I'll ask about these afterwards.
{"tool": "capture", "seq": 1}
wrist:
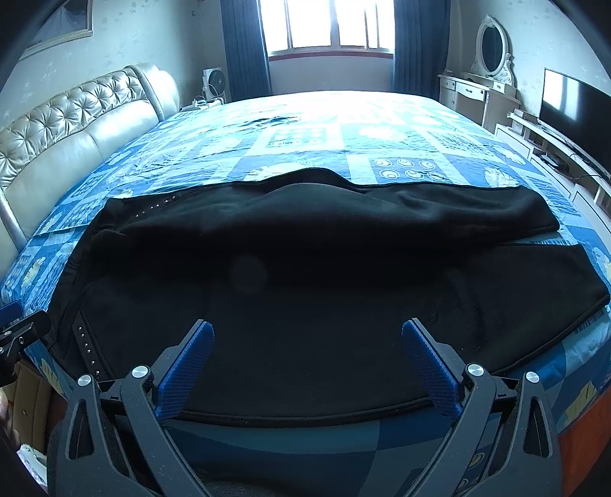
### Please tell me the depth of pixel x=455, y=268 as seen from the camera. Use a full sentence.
Pixel x=455, y=268 sits 8.6 inches from the camera.

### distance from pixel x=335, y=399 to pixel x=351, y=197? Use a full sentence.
In the real scene, pixel x=335, y=399 and pixel x=351, y=197 are separated by 7.7 inches, point to point.

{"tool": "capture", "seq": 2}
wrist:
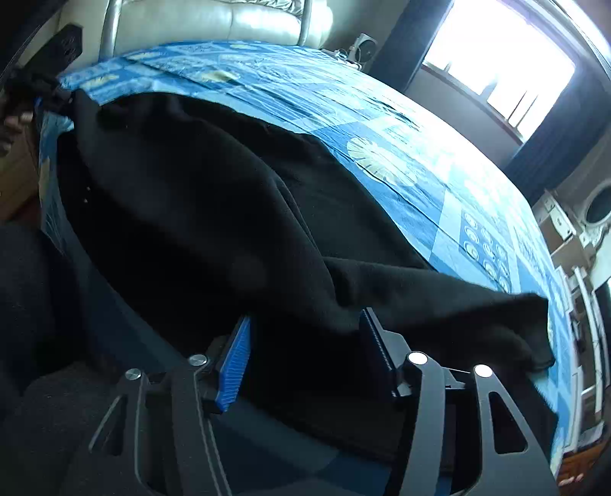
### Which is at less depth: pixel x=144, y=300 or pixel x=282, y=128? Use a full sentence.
Between pixel x=144, y=300 and pixel x=282, y=128, the one more in the foreground is pixel x=144, y=300.

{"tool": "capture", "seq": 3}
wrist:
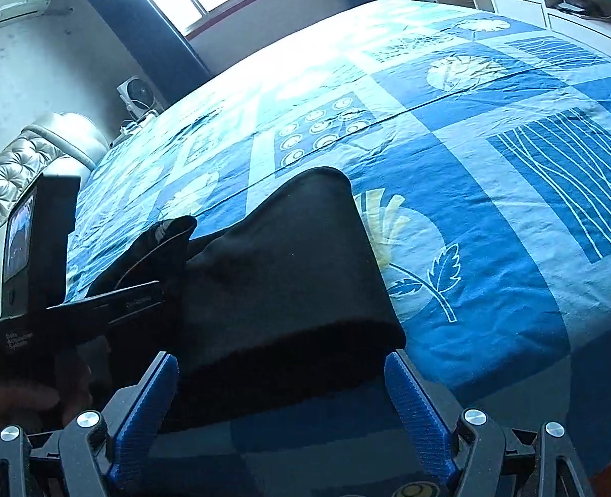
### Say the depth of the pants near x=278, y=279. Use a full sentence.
The distance between the lens and the pants near x=278, y=279 is 7.6 inches.

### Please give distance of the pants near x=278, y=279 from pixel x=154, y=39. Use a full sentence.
The distance from the pants near x=278, y=279 to pixel x=154, y=39 is 127.4 inches.

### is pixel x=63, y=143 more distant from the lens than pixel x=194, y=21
No

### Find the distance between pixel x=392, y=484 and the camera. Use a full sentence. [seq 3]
Pixel x=392, y=484 is at a depth of 4.9 inches.

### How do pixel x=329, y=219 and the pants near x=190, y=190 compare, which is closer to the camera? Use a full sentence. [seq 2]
For pixel x=329, y=219 versus the pants near x=190, y=190, closer to the camera is the pants near x=190, y=190.

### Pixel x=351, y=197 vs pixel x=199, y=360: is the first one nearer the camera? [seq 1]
No

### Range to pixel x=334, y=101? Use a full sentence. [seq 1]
The camera is separated from pixel x=334, y=101 by 36.1 inches.

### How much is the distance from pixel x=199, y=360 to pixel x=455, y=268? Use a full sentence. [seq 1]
The actual distance between pixel x=199, y=360 and pixel x=455, y=268 is close to 9.7 inches.

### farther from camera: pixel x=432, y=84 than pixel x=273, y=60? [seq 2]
Yes

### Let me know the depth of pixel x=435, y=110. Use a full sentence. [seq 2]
The distance from the camera to pixel x=435, y=110 is 86.0 inches.

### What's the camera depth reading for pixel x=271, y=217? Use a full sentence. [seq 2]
The z-distance from the camera to pixel x=271, y=217 is 4.8 inches.

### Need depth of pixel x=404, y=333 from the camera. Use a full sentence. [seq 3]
Seen from the camera, pixel x=404, y=333 lies at a depth of 6.4 inches.

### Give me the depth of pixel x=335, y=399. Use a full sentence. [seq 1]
Measured from the camera, pixel x=335, y=399 is 5.7 inches away.

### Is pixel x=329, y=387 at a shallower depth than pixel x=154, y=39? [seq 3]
Yes

